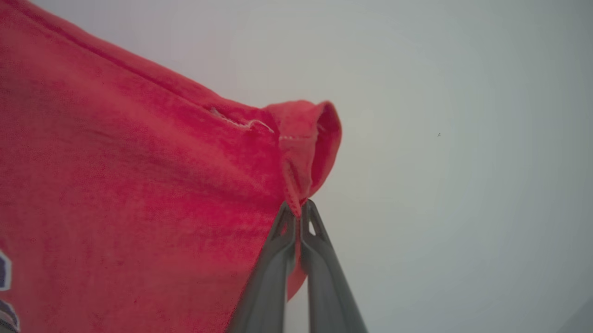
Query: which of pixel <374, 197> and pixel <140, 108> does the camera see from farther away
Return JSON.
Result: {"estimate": "pixel <374, 197>"}
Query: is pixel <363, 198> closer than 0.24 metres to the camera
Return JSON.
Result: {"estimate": true}
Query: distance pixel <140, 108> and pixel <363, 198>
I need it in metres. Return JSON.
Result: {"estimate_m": 0.181}
